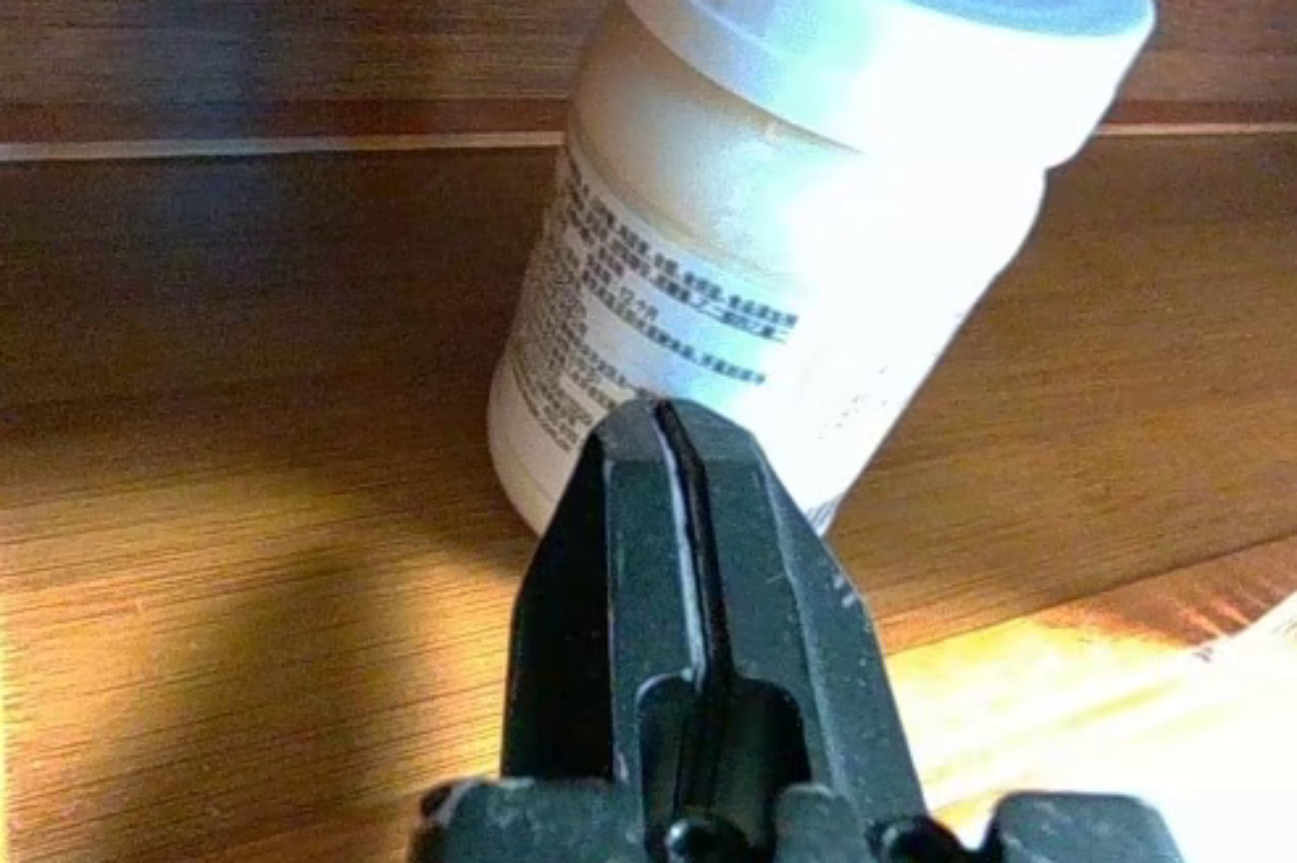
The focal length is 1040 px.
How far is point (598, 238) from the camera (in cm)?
13.2
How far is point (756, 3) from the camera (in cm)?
10.6
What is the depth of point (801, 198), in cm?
11.5
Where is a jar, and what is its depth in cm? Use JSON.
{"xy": [843, 64], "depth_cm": 10.5}
